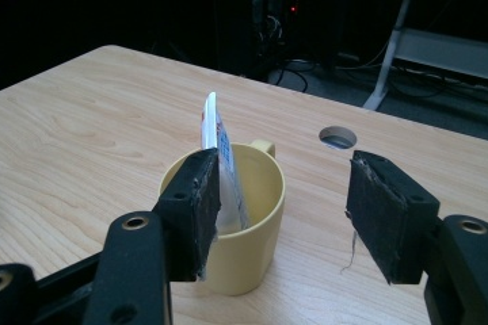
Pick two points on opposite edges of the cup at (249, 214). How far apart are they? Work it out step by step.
Actual span: about 12.7 cm
Opposite edges: (232, 294), (265, 141)
Apparent span = sqrt((265 - 232)^2 + (294 - 141)^2) = 157 px
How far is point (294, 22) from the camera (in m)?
1.797
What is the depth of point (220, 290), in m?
0.236
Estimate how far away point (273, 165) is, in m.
0.221
